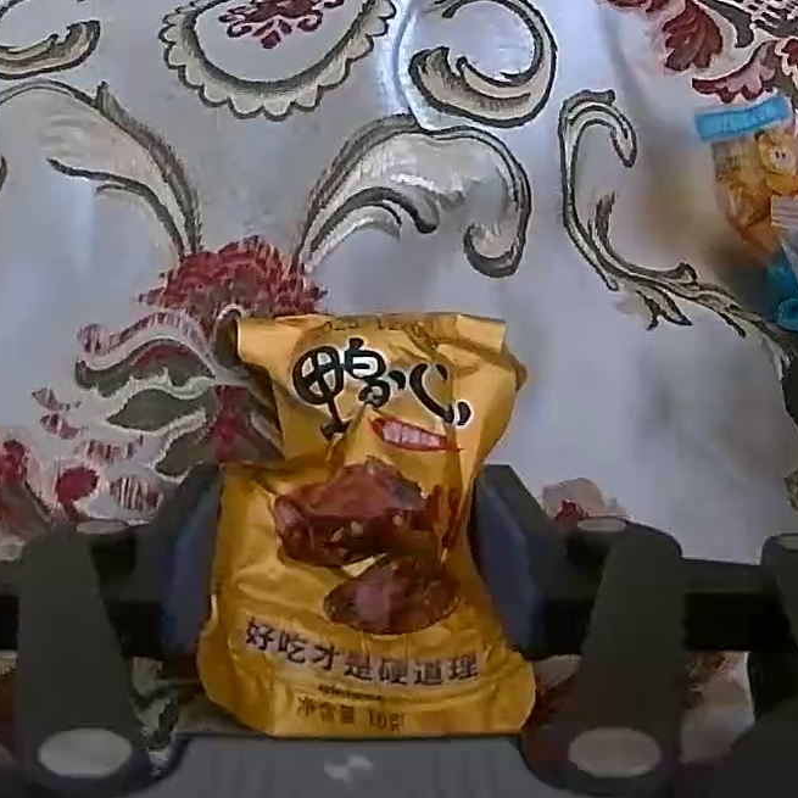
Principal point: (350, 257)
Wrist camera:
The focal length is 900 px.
**Estimate the camera-relative 3D coordinates of the gold snack packet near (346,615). Units: millimetres. Axes: x right, y down, z forward.**
[-1, 55, 137]

**Compute the position of the brown snack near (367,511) relative to the camera in millimetres. Axis convention: x right, y down, z forward.**
[2, 40, 145]

